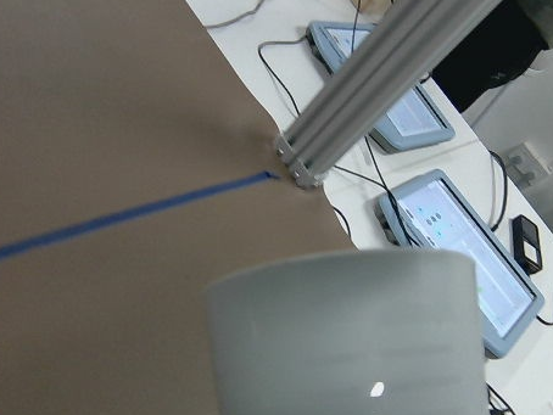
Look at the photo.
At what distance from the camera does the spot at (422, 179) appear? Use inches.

36.9 inches.

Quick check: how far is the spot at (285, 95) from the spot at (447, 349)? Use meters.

0.828 meters.

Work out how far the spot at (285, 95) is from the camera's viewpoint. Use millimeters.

916 millimeters.

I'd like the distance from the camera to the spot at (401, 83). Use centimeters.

52.6 centimeters.

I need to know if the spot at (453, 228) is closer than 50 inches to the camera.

Yes.

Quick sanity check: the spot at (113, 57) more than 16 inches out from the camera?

Yes.

